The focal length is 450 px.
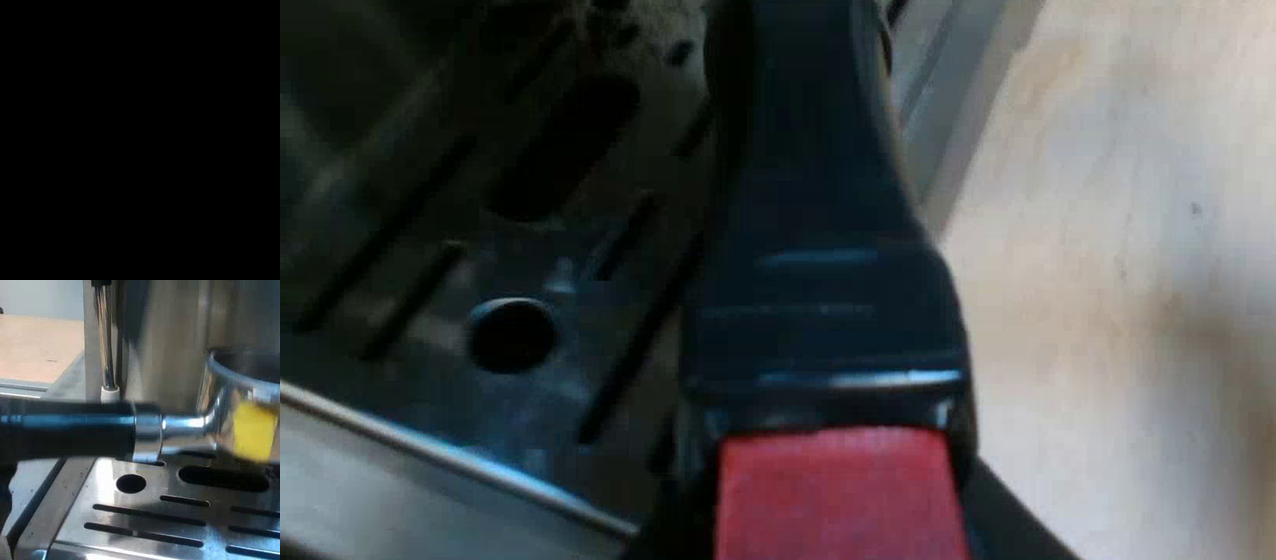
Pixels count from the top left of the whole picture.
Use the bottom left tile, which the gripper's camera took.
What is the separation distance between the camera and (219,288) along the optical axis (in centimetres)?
27.1

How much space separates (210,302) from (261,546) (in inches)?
5.74

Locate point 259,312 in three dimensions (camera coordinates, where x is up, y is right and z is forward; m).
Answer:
(0.065, 0.072, 0.274)

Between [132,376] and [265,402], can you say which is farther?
[132,376]

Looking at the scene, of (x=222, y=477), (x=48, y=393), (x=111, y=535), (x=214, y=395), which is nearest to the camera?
(x=214, y=395)

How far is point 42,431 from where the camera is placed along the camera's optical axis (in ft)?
0.600

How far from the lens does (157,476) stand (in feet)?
0.955

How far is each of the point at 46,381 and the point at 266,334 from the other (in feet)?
1.072

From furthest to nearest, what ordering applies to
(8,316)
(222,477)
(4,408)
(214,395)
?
(8,316), (222,477), (214,395), (4,408)

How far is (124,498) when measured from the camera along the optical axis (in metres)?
0.273

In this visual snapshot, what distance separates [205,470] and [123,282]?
0.132 metres

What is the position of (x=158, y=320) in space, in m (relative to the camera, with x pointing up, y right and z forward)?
(0.063, 0.012, 0.289)

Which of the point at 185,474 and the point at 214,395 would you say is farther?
the point at 185,474

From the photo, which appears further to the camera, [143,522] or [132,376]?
[132,376]

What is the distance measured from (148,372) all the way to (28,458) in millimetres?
144

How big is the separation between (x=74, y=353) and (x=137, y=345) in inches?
13.10

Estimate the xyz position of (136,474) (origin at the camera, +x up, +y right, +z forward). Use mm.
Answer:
(-36, -2, 293)

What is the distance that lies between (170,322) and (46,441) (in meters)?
0.138

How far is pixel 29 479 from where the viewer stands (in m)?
0.300

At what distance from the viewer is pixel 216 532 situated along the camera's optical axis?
248 mm

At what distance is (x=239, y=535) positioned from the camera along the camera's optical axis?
0.245 m

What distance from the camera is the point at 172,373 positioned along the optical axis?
1.006ft

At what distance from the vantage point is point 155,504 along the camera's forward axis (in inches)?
10.53
